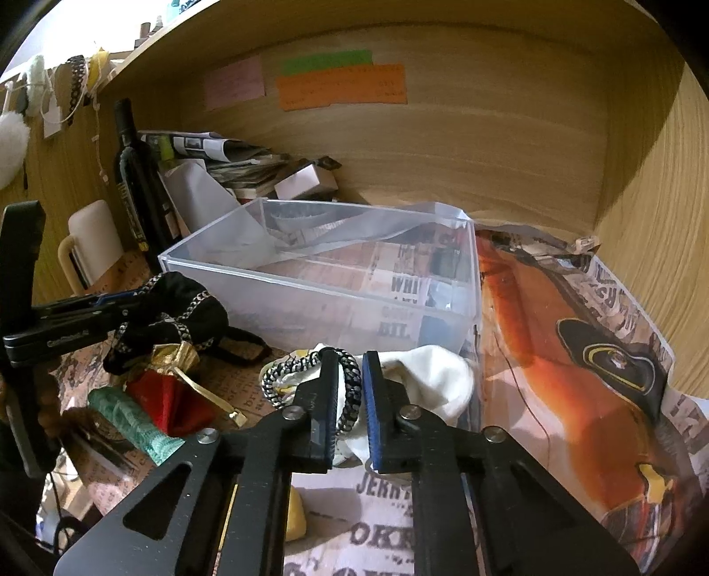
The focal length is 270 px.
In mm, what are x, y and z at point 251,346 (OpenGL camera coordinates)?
(-79, -43, -211)

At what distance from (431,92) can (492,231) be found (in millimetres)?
230

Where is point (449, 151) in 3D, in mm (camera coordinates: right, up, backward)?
(146, 205, -336)

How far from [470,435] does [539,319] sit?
22.2cm

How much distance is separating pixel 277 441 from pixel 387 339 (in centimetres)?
10.9

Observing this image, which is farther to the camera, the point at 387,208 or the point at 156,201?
the point at 156,201

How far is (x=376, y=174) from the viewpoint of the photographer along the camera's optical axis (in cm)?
39.6

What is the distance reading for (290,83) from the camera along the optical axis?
0.341 metres

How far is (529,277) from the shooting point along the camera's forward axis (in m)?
0.286

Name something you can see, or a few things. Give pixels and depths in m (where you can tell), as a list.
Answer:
- black-and-white braided bracelet [350,395]
- white cloth [426,372]: 0.124 m
- red pouch [173,399]: 0.125 m

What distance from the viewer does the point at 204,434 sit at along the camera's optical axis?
6.4 centimetres

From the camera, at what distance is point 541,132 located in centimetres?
26.1

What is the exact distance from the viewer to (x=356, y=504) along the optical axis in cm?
11.4

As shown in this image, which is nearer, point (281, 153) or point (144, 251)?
point (144, 251)

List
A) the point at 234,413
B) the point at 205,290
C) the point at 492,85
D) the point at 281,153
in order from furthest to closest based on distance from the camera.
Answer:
1. the point at 281,153
2. the point at 492,85
3. the point at 205,290
4. the point at 234,413

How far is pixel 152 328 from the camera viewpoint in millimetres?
155

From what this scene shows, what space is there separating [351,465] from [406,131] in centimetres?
40.2

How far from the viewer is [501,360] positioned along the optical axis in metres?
0.192
